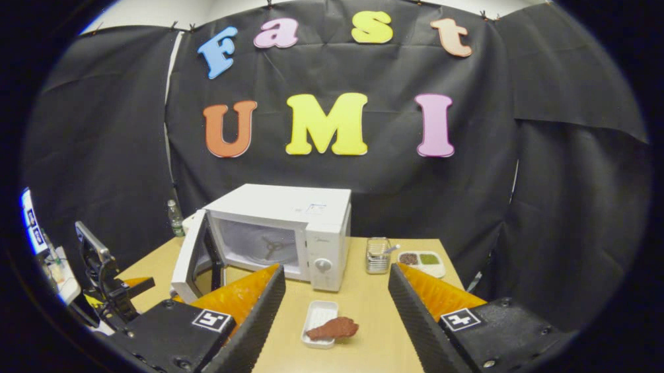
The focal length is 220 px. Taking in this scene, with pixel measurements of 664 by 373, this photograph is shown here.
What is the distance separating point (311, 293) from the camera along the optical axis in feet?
1.829

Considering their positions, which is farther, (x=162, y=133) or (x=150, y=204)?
(x=162, y=133)

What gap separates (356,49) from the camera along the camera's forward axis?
0.752m

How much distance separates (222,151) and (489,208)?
136.5 cm

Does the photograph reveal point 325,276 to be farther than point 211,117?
No

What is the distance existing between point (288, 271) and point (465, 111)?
0.982 meters

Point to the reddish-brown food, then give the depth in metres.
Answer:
(333, 328), 0.363 metres

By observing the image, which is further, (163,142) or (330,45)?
(163,142)

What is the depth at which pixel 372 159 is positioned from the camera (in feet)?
2.936

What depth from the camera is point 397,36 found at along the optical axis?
68.2cm

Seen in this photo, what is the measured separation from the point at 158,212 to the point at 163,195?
0.370 ft

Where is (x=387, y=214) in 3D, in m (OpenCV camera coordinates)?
(0.256, 0.145, 0.939)

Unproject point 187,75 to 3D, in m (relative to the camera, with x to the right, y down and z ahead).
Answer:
(-0.832, -0.728, 0.833)

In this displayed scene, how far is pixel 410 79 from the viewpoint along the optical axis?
75.3 cm

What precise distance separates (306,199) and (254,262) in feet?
1.012

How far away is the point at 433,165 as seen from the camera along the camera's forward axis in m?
0.830

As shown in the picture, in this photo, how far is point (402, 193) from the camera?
0.897m

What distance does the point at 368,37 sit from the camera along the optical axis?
2.326 feet
